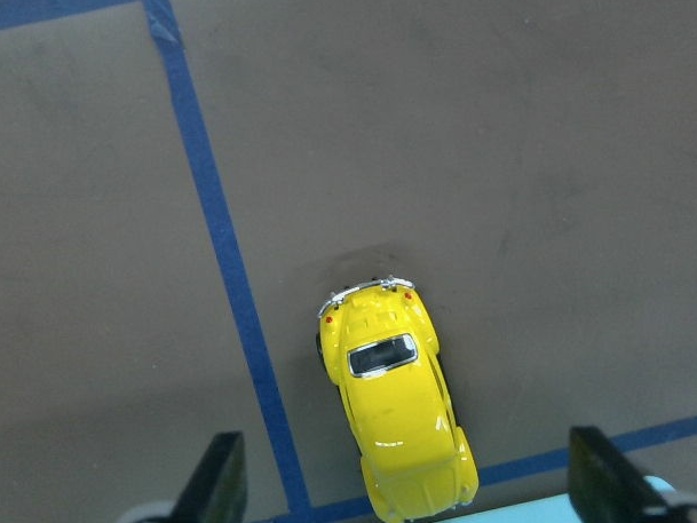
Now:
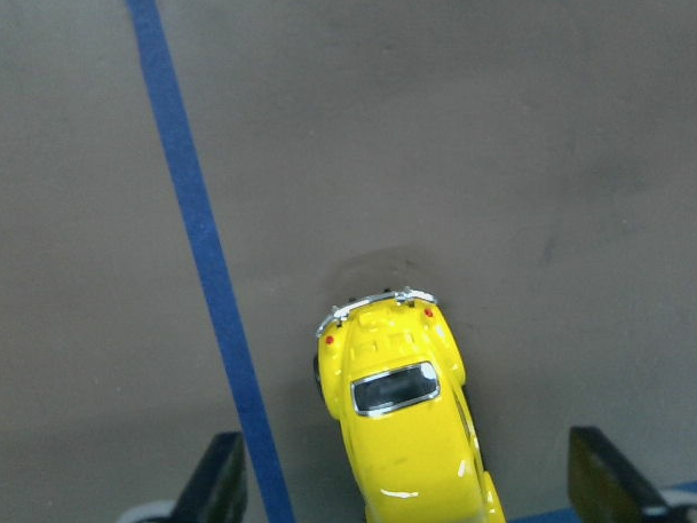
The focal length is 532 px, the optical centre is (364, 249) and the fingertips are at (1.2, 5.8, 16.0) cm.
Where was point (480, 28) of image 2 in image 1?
[443, 67]
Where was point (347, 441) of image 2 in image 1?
[346, 398]
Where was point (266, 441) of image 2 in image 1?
[277, 406]
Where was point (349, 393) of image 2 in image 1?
[346, 360]
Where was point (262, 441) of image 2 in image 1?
[274, 406]
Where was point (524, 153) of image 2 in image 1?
[481, 166]
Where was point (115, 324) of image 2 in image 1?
[151, 312]
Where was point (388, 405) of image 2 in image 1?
[377, 368]
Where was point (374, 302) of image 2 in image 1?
[364, 289]
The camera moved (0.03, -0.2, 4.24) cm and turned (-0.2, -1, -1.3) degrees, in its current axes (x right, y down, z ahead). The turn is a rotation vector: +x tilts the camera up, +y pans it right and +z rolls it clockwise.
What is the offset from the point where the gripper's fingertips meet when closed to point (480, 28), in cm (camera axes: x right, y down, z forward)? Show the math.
Same point in image 1: (443, 67)
Lens distortion: small
With the camera's turn undone = (443, 67) rotated by (0.2, 1, 1.3) degrees = (457, 66)
Shift in y = 66 - 28 = 38 px
Pixels from centre = 66 - 249 = -183 px
Depth = (focal length * move down - pixels from centre * move ahead) / shift = (532 * (-0.2) - (-183) * 4.24) / 38 = (-106.4 - (-775.92)) / 38 = 669.52 / 38 = 17.6 cm
Right of the camera = (x - centre x) * depth / focal length = (480 - 364) * 17.6 / 532 = 3.8 cm
Down from the camera = (y - centre y) * depth / focal length = (28 - 249) * 17.6 / 532 = -7.3 cm
From the fingertips = (right, down, depth) - fingertips = (3.8, -7.3, 17.6) - (1.2, 5.8, 16.0) = (2.6, -13.1, 1.6) cm
Between the fingers? no
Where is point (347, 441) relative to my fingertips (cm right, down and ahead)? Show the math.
Same point in image 1: (346, 398)
Lens distortion: small
With the camera's turn undone = (346, 398) rotated by (0.2, 1, 1.3) degrees = (352, 396)
Shift in y = 396 - 441 = -45 px
Pixels from centre = 396 - 249 = 147 px
Depth = (focal length * move down - pixels from centre * move ahead) / shift = (532 * (-0.2) - 147 * 4.24) / (-45) = (-106.4 - 623.28) / (-45) = -729.68 / (-45) = 16.2 cm
Right of the camera = (x - centre x) * depth / focal length = (347 - 364) * 16.2 / 532 = -0.5 cm
Down from the camera = (y - centre y) * depth / focal length = (441 - 249) * 16.2 / 532 = 5.8 cm
From the fingertips = (right, down, depth) - fingertips = (-0.5, 5.8, 16.2) - (1.2, 5.8, 16.0) = (-1.7, 0.0, 0.2) cm
Between the fingers? yes
